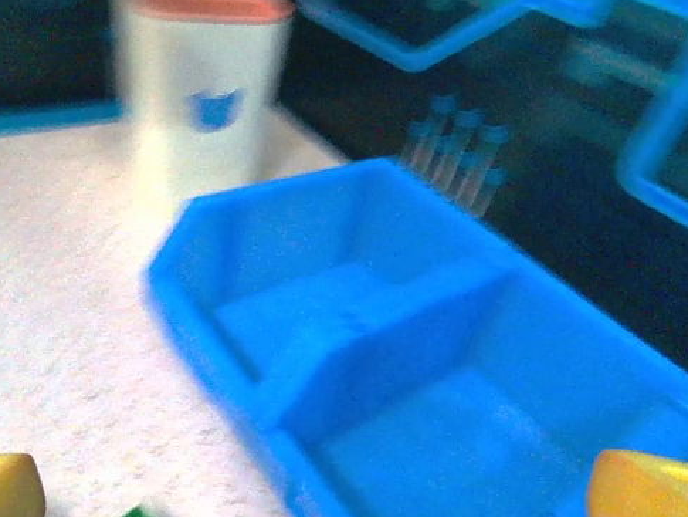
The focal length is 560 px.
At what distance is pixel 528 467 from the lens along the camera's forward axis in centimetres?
41.4

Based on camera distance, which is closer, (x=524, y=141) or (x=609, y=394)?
(x=609, y=394)

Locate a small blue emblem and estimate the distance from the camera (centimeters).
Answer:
(216,111), 50.5 centimeters

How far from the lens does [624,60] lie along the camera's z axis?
482mm

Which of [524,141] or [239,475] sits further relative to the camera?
[524,141]

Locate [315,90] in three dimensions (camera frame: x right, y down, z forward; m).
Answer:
(-0.041, -0.237, 0.789)

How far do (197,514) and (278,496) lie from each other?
0.053 meters

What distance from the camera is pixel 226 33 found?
0.462 m

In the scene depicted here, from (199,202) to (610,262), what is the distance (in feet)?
1.246

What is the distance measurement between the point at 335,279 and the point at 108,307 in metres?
0.206

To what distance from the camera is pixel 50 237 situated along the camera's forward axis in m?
0.494

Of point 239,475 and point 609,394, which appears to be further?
point 609,394

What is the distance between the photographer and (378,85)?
2.288 ft

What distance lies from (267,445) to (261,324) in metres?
0.157

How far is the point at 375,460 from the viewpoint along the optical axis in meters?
0.388

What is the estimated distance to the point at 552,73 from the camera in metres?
0.531

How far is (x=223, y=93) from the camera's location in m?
0.495

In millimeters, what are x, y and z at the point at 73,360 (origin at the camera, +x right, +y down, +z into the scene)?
(-201, 75, 396)
